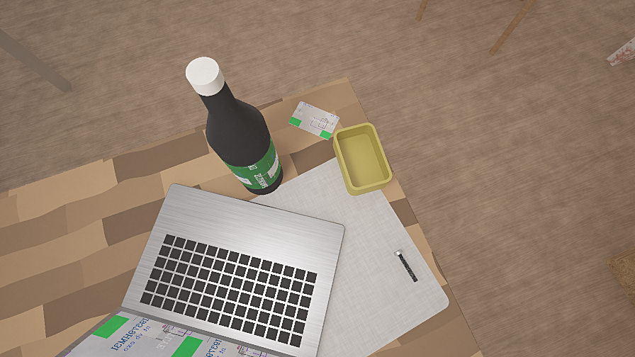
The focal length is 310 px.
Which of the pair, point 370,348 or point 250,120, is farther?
point 370,348

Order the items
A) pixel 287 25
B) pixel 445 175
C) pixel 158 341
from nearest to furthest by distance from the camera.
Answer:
pixel 158 341, pixel 445 175, pixel 287 25

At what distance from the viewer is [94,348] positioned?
1.328 ft

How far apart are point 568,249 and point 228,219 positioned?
1290 millimetres

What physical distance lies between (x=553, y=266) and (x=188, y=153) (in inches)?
51.71

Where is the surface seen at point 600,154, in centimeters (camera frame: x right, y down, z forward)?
(117.7, -9.9, 128.0)

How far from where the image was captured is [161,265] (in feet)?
1.66

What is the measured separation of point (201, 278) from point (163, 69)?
1.26 m

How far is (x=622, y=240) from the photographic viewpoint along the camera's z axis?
3.852ft

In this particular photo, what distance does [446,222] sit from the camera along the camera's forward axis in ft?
3.94

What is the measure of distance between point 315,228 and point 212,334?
226 millimetres

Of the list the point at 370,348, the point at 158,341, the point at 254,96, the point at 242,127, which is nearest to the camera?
the point at 242,127

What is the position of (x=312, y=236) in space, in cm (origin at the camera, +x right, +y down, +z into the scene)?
(-0.8, 9.8, 51.8)

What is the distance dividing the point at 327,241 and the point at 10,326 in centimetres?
52.5

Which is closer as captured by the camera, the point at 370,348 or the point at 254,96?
the point at 370,348

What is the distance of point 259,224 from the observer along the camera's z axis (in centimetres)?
52.5

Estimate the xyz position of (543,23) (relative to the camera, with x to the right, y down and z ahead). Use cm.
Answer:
(108.9, -74.7, 148.5)

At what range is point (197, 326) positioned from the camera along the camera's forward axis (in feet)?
1.57

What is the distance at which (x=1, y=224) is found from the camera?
543mm

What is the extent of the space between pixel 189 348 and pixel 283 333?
0.438 feet

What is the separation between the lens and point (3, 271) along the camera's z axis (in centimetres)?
51.9

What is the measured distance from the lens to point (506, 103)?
1.36m
